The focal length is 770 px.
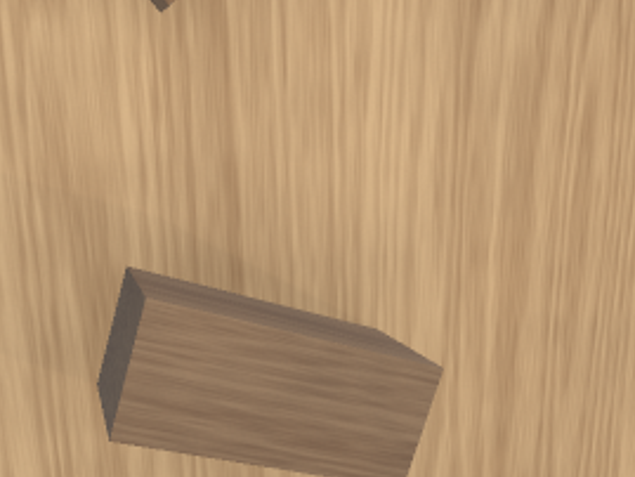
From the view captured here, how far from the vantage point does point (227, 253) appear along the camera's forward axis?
0.21 metres

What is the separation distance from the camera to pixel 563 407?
0.26 meters

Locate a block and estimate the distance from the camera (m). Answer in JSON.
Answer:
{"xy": [260, 383], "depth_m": 0.176}

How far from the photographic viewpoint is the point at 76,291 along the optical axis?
0.20m

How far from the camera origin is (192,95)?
0.21 metres
